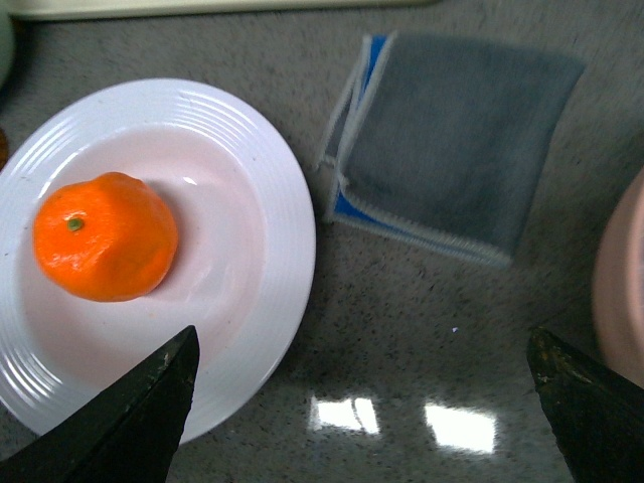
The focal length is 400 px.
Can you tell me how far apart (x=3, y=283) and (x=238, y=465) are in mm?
179

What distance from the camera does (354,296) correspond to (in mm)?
241

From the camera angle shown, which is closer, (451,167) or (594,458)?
(594,458)

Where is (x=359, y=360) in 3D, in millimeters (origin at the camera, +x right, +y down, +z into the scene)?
(22, 67, 234)

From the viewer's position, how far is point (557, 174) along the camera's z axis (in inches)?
9.36

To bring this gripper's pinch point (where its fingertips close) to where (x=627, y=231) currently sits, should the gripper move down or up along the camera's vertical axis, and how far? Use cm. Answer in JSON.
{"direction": "up", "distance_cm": 2.7}

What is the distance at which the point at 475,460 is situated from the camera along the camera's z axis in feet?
0.700

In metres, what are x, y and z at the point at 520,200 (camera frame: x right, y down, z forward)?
(0.109, -0.025, 0.219)

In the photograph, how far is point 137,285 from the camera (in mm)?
224

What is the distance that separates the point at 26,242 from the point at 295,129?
0.185m

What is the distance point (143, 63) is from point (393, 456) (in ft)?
1.062

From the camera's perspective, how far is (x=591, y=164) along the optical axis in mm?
235

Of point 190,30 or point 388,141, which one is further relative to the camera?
point 190,30

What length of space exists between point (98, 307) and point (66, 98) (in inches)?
6.92

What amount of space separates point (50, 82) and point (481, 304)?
0.361 m

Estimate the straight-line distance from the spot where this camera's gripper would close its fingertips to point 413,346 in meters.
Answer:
0.142

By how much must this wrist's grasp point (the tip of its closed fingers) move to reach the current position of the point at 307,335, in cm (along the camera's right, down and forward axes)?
(-1.7, 3.1, 14.1)

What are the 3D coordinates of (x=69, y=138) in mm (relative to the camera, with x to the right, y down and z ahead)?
(-168, -72, 264)

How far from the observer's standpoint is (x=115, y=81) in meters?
0.308

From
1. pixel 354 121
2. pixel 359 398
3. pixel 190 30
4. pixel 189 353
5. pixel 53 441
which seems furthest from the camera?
pixel 190 30

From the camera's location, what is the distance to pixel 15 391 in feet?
0.728

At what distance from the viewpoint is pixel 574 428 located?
3.35 inches

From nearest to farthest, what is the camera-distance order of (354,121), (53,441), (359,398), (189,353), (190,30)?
(53,441) → (189,353) → (359,398) → (354,121) → (190,30)

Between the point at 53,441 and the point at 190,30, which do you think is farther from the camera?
the point at 190,30

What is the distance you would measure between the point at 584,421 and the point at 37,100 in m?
0.396

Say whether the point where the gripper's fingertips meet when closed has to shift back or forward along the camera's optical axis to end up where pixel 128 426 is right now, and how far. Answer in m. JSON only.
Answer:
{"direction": "back", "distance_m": 0.030}

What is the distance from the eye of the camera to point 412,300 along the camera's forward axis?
0.236 metres
